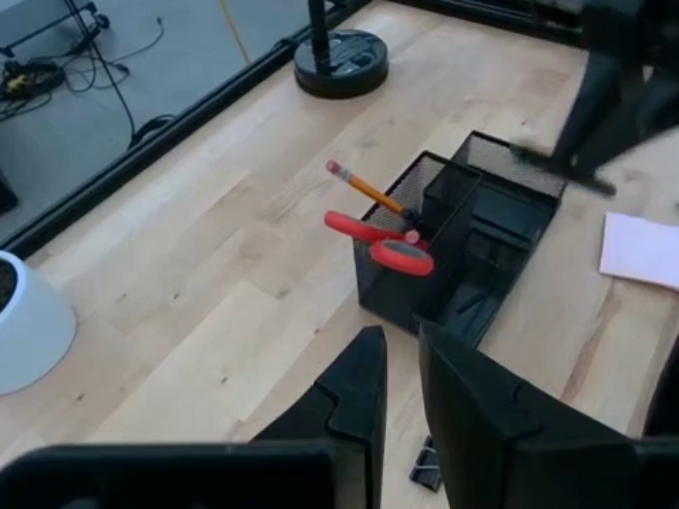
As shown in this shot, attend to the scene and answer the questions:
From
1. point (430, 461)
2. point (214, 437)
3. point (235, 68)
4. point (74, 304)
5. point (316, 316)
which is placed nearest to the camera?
point (430, 461)

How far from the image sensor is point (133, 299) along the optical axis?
43.3 centimetres

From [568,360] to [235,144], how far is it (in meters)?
0.42

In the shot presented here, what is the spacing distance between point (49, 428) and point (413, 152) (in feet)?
1.41

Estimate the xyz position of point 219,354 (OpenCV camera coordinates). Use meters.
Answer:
(-0.100, 0.084, 0.390)

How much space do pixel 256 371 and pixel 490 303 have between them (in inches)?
8.05

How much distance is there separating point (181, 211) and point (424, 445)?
34.1cm

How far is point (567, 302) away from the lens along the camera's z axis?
386 millimetres

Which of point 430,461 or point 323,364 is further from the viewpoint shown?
point 323,364

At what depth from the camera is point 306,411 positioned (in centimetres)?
6.5

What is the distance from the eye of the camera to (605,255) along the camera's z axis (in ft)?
1.34

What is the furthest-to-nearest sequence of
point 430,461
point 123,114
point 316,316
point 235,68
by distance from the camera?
1. point 235,68
2. point 123,114
3. point 316,316
4. point 430,461

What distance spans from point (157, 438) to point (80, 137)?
207.2 cm

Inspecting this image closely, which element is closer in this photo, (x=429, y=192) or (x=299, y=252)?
(x=429, y=192)

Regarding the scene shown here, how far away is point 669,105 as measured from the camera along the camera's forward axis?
212mm

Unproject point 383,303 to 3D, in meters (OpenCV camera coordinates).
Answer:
(0.037, 0.041, 0.381)

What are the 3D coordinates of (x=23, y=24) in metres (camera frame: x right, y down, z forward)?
(-1.665, -1.212, 2.472)

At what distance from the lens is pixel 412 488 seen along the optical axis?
0.31 m

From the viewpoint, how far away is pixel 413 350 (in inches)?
14.75

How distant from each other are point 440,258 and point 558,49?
441mm

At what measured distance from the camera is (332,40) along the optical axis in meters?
0.63

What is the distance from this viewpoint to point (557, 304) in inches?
15.22

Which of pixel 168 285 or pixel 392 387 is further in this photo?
pixel 168 285
